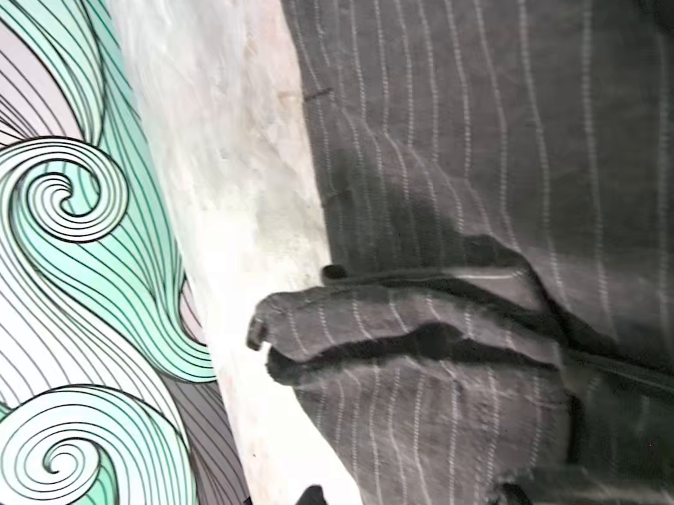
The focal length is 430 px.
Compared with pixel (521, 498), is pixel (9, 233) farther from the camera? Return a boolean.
True
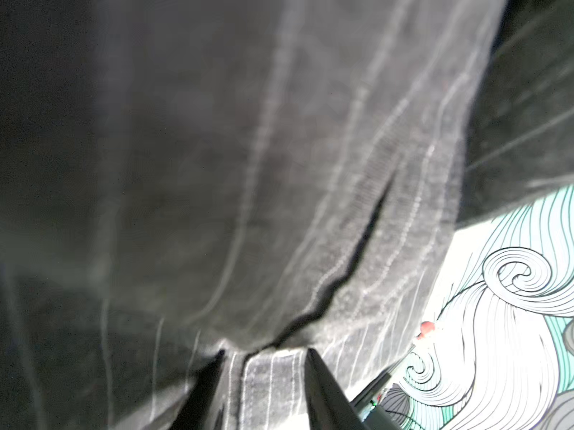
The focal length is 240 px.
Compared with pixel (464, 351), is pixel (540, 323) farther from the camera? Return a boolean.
False
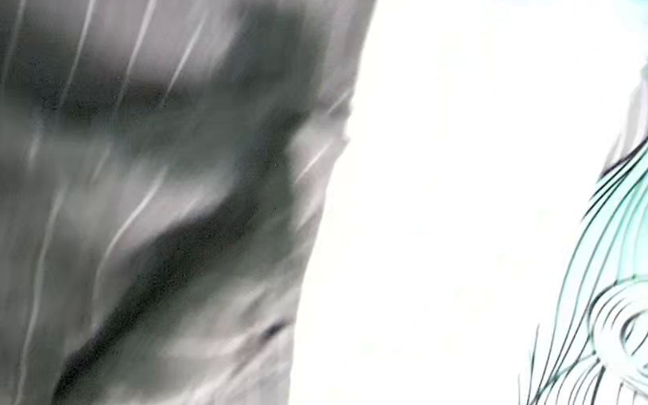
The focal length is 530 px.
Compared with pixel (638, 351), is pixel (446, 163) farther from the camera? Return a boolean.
False
